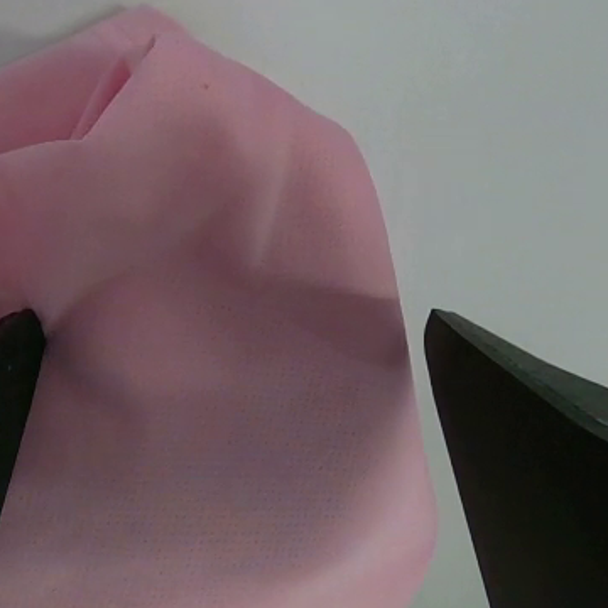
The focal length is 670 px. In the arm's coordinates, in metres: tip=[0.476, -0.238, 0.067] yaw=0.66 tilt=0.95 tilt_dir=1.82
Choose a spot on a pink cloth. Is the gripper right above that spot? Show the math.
Pink cloth: at (222, 482)
Spot straight below the gripper: (217, 319)
Error right in the picture ≈ -0.003 m
Error up in the picture ≈ -0.035 m
Picture right, in the arm's axes = (cos(yaw), sin(yaw)) = (cos(0.66), sin(0.66)) = (0.790, 0.613)
Picture up, in the arm's axes = (-sin(yaw), cos(yaw)) = (-0.613, 0.790)
Move = error right * picture right + error up * picture up = -0.003 * (0.790, 0.613) + (-0.035) * (-0.613, 0.790) = (0.019, -0.029) m
New position = tip + move = (0.476, -0.238) + (0.019, -0.029) = (0.495, -0.267) m
Length of the move = sqrt(0.019^2 + (-0.029)^2) = 0.035 m
Lined up (within 0.02 m)? 0.035 >= 0.02, so no
